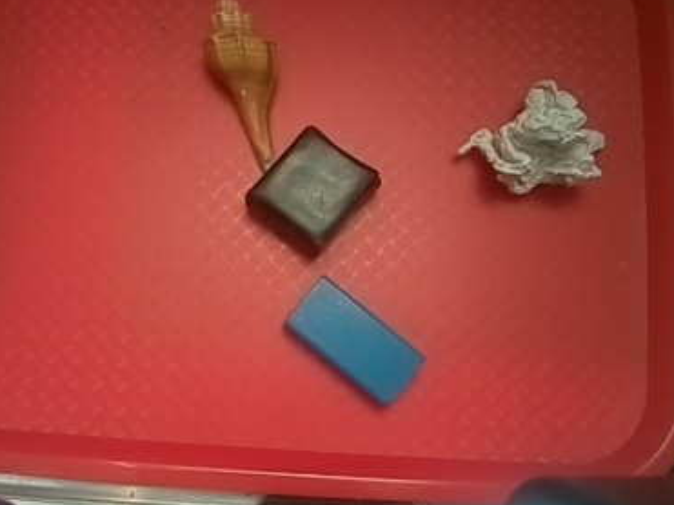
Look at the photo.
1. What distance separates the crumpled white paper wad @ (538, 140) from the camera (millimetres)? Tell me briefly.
The estimated depth of the crumpled white paper wad @ (538, 140) from the camera is 308 millimetres.
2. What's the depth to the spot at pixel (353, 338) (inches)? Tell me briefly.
From the lens, the spot at pixel (353, 338) is about 11.3 inches away.
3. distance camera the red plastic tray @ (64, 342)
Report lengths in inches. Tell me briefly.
The red plastic tray @ (64, 342) sits 11.0 inches from the camera.
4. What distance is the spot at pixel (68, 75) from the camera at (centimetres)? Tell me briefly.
The distance from the camera to the spot at pixel (68, 75) is 30.3 centimetres.
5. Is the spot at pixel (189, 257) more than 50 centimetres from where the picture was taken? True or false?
False.
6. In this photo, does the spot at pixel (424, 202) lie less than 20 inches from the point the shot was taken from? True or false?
True.
